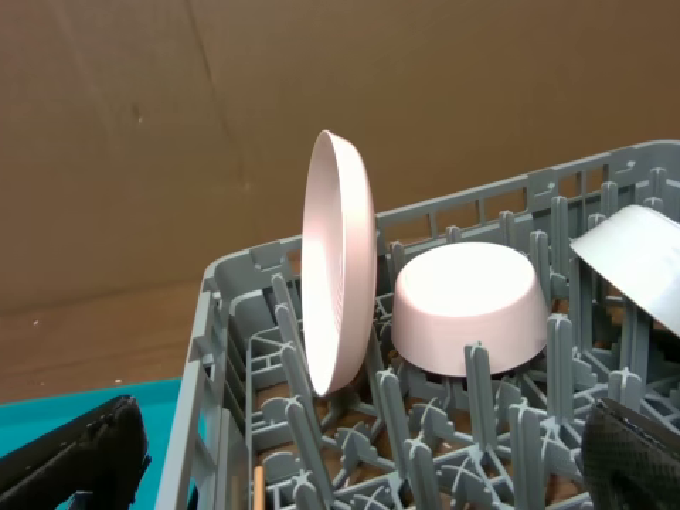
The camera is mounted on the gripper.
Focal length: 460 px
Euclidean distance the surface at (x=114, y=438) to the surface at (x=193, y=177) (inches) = 21.4
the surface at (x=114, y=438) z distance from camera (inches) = 3.4
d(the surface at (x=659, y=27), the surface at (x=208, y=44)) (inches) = 20.4
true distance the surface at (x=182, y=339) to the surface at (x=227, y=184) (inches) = 7.9
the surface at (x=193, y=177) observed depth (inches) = 23.4
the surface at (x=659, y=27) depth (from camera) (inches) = 19.9
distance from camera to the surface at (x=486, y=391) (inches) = 10.3
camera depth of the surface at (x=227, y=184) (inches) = 23.5
